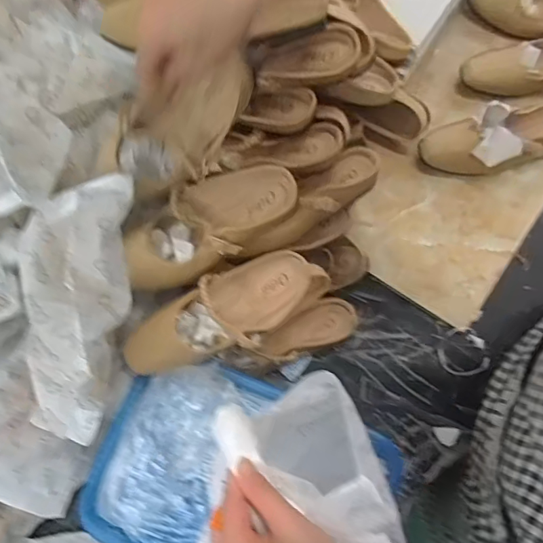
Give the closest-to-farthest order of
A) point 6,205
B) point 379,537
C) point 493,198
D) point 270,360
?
point 379,537, point 6,205, point 270,360, point 493,198

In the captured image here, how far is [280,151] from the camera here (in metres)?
0.60

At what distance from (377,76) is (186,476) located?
538 mm

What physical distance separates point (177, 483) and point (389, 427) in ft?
0.93

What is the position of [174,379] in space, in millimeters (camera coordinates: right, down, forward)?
(-117, 130, 570)

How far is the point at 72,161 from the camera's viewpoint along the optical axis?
0.53 metres

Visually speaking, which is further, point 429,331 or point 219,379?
point 429,331

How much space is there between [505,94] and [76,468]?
0.80 meters

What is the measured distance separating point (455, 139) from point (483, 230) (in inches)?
5.24

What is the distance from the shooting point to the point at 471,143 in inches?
28.63

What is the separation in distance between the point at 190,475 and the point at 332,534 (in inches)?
11.46

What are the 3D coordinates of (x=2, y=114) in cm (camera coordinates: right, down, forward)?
(-24.6, -14.3, 43.8)

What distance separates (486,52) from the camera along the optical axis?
2.638 feet

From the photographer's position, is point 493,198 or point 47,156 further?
point 493,198

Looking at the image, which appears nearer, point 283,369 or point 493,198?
point 283,369

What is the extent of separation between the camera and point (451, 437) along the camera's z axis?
0.64 metres

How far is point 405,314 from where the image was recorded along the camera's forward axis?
692mm

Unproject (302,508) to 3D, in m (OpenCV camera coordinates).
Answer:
(0.021, 0.163, 0.325)

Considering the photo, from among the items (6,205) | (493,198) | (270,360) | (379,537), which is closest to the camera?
(379,537)

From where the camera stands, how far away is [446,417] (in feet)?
2.13

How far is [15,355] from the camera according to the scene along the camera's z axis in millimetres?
505

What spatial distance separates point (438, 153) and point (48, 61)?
1.751ft

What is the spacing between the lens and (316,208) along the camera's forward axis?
56.4cm
